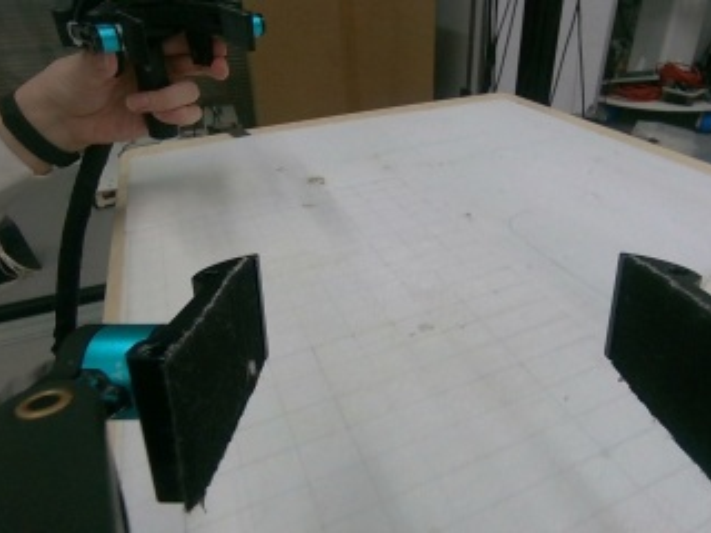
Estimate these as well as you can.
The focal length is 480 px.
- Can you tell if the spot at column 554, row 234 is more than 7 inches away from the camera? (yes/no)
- yes
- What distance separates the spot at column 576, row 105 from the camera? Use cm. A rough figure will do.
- approx. 242 centimetres
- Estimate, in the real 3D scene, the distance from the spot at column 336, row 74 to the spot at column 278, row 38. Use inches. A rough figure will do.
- approx. 10 inches
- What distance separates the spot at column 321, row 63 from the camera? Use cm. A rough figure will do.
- approx. 190 centimetres
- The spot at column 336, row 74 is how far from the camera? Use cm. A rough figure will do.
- approx. 193 centimetres
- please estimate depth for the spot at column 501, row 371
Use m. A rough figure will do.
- approx. 0.24 metres
